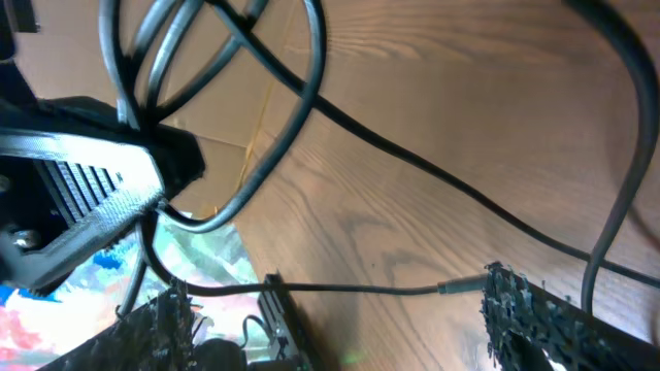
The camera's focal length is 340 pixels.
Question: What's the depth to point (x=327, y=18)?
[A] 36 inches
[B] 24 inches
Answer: B

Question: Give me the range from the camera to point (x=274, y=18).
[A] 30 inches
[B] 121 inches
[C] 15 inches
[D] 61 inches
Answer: A

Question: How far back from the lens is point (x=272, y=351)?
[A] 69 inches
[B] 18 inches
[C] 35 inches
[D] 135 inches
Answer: B

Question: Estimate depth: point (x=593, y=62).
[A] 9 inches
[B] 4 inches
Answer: A

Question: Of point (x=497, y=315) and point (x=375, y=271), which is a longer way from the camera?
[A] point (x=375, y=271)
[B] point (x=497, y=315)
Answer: A

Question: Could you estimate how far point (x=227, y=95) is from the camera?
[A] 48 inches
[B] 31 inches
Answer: B

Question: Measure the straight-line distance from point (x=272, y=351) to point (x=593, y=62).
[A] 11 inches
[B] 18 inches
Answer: B

